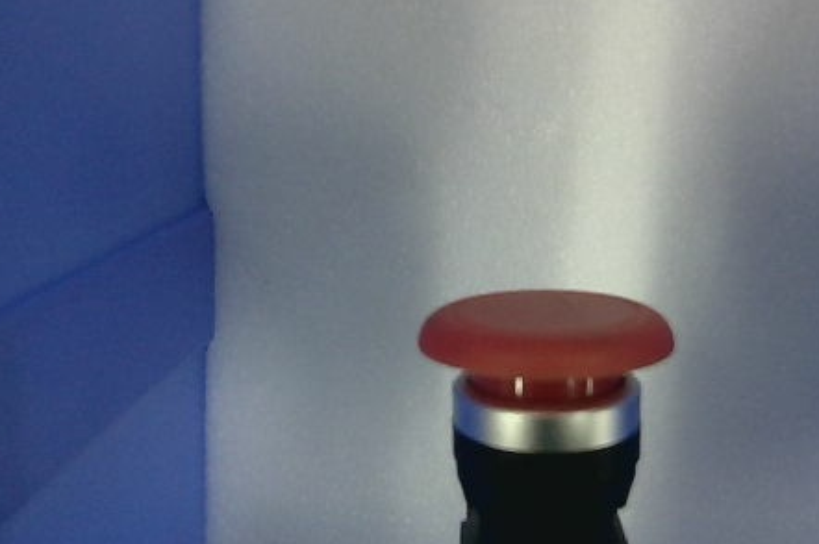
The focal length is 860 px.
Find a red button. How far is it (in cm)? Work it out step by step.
Location: (545, 345)
Opposite edges: (421, 348), (671, 348)
Size in the image = 671 − 421 = 250 px
True size ≈ 4.0 cm
Distance = focal length × true size ÷ size in the image = 860 × 4.0 ÷ 250 = 13.8 cm
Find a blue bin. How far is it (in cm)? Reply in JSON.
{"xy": [49, 269], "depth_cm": 13.9}
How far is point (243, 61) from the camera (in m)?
0.201
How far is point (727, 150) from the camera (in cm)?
20.5
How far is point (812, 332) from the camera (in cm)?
21.6
